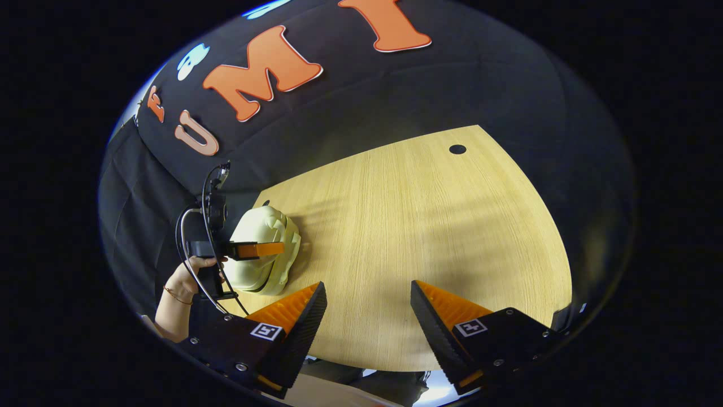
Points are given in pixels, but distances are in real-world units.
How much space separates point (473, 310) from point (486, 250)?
298 millimetres

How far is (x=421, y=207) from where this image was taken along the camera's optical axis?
17.68 inches

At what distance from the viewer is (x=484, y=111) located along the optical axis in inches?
17.22

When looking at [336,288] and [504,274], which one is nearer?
[504,274]

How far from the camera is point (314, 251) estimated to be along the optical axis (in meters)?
0.50

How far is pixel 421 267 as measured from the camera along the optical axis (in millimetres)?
355

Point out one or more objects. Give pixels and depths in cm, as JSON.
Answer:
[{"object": "tabletop", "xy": [429, 226], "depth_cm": 40.7}, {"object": "suitcase", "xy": [260, 226], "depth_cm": 43.3}]

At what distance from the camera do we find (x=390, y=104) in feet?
1.56

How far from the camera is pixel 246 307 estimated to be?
1.494ft

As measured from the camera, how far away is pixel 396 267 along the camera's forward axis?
14.94 inches

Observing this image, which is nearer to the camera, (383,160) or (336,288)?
(336,288)

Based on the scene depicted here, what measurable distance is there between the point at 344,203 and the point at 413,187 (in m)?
0.22

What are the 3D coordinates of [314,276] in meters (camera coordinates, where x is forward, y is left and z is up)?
(0.449, 0.129, -0.206)

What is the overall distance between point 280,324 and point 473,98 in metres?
0.72

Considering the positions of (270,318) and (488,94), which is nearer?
(270,318)

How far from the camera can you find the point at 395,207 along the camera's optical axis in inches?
19.12

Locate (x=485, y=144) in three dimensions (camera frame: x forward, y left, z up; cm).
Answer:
(47.8, -41.8, 24.8)

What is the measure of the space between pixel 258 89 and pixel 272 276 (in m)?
0.62
